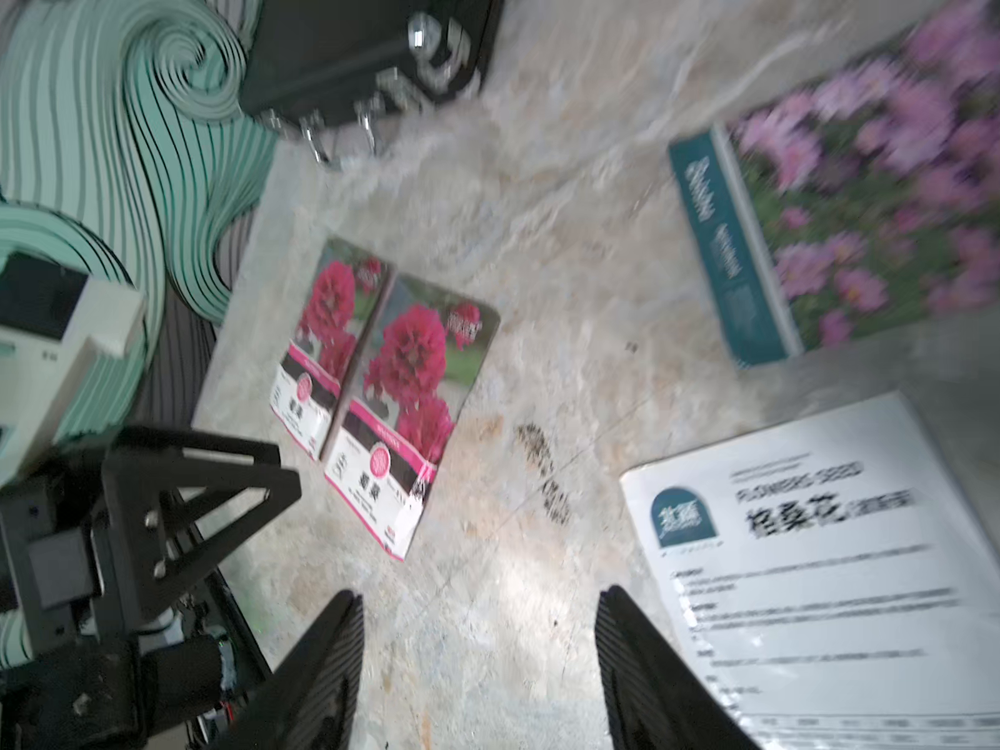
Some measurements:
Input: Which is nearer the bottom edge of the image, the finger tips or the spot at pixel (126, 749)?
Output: The spot at pixel (126, 749) is closer to the bottom edge than the finger tips.
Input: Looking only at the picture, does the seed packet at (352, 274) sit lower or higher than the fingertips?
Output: In the picture, the seed packet at (352, 274) appears higher than the fingertips.
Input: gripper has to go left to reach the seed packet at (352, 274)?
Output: Yes
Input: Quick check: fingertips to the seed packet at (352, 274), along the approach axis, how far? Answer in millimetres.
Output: 296 millimetres ahead.
